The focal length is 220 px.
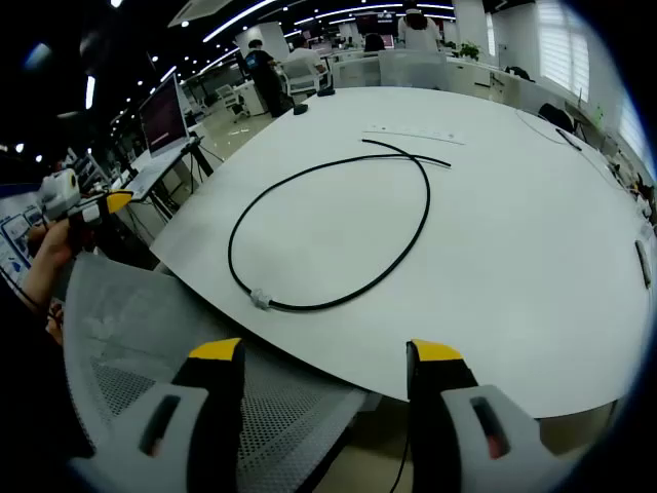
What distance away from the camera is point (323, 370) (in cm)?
23.5

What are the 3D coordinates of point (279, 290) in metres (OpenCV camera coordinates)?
(-0.074, 0.061, 0.317)

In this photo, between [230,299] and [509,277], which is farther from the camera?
[230,299]

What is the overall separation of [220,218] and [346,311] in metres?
0.376

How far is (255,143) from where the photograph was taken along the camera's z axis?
0.690 metres

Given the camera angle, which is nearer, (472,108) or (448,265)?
(448,265)

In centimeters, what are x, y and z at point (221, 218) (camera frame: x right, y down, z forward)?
(-25.5, -7.4, 46.8)

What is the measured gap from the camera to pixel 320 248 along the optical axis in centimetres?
34.2

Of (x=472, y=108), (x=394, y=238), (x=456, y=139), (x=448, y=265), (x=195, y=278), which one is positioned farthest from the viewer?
(x=472, y=108)

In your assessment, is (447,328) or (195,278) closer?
(447,328)

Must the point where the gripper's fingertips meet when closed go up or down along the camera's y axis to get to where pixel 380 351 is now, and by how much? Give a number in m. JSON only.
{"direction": "down", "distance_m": 0.060}

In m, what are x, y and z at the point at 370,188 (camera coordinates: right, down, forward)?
(0.078, -0.115, 0.394)

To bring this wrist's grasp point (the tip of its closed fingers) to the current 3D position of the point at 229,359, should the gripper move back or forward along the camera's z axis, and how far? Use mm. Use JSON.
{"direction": "back", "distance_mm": 54}

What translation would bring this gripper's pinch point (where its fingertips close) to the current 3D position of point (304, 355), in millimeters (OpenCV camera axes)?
(-35, 73, 125)

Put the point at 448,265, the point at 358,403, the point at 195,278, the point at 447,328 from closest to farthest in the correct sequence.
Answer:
the point at 358,403
the point at 447,328
the point at 448,265
the point at 195,278

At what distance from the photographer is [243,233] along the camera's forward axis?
1.349ft

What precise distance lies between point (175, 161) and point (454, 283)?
735mm

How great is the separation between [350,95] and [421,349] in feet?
3.373

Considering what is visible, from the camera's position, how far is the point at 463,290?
0.244 meters

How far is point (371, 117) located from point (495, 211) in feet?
1.587

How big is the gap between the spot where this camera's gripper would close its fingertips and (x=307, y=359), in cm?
14.7

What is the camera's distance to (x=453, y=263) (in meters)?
0.269

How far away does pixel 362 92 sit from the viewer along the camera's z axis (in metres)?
0.781

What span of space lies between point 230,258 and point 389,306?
0.950 ft

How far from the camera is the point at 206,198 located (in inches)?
21.53

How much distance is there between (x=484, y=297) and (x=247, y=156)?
0.721 meters

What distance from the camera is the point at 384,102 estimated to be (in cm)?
65.9
